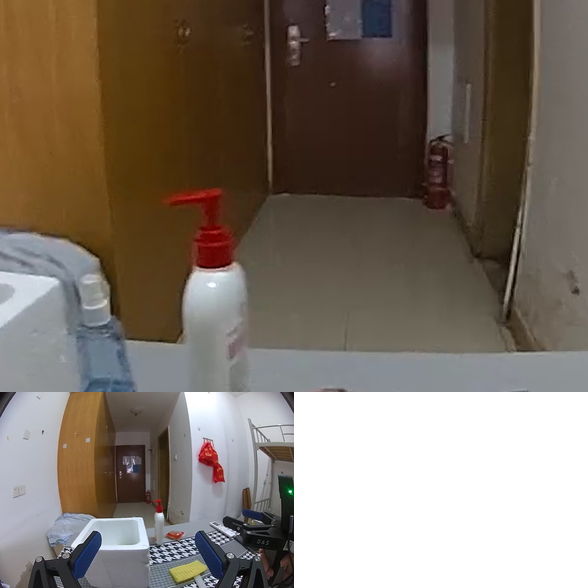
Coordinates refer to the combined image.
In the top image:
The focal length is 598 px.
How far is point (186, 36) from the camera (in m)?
2.11
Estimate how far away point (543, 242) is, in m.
1.78
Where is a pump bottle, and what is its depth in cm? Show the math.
Position in the image: (215, 345)
Edges: (182, 325), (247, 318)
Apparent size = √((247 - 182)² + (325 - 318)²) = 65 px
Real size ≈ 4.7 cm
Depth = focal length × real size / apparent size = 598 × 4.7 / 65 = 43.2 cm
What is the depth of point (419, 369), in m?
0.54
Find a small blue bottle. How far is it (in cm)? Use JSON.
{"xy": [102, 354], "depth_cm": 47.0}
